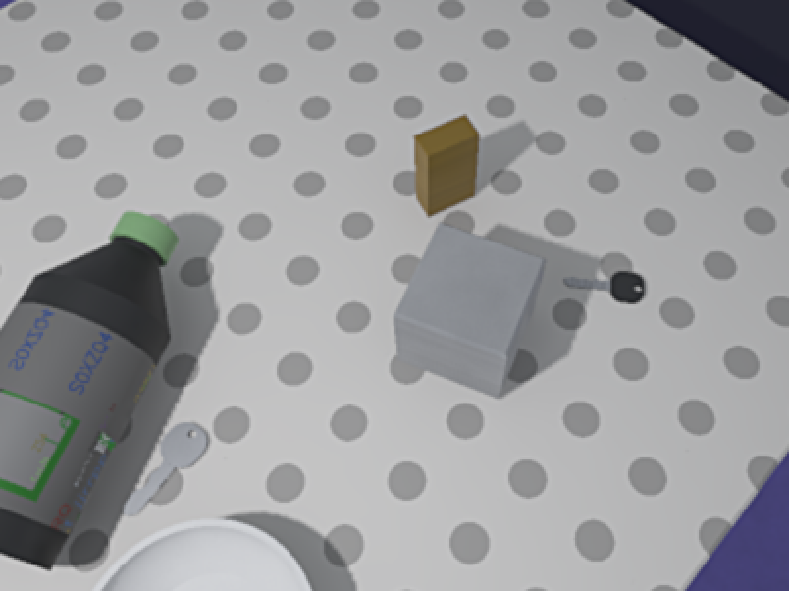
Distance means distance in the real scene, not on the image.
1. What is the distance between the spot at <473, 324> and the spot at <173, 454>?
Around 15.5 cm.
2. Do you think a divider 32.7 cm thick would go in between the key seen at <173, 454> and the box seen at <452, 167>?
No.
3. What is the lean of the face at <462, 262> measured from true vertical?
Around 90°.
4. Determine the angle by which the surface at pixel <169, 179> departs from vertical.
Around 90°.
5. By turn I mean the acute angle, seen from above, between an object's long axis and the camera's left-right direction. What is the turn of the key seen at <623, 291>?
Around 8°.
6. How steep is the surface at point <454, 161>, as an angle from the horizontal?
Around 90°.
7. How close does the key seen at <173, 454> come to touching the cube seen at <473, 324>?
Around 9.8 cm.
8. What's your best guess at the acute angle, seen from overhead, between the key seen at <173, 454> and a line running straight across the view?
Around 55°.
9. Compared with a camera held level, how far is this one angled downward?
Around 63°.
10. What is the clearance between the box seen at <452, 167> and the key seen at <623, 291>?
Around 7.1 cm.
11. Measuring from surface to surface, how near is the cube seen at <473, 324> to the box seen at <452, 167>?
Around 3.6 cm.
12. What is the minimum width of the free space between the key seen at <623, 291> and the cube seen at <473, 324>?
Around 2.2 cm.
